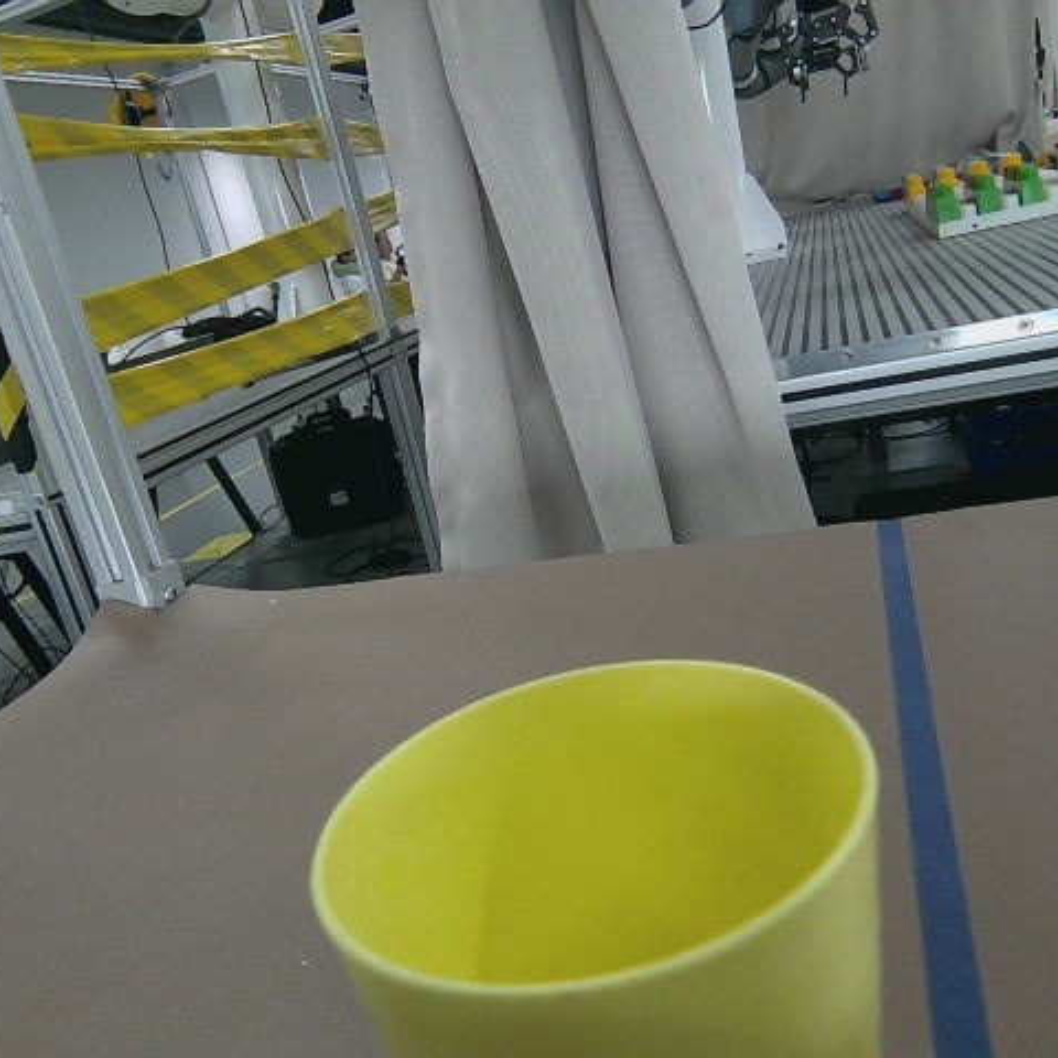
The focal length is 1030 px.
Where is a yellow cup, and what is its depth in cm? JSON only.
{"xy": [613, 860], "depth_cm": 18.3}
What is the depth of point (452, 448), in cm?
106.5
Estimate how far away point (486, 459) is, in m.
1.056
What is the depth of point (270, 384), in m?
1.961
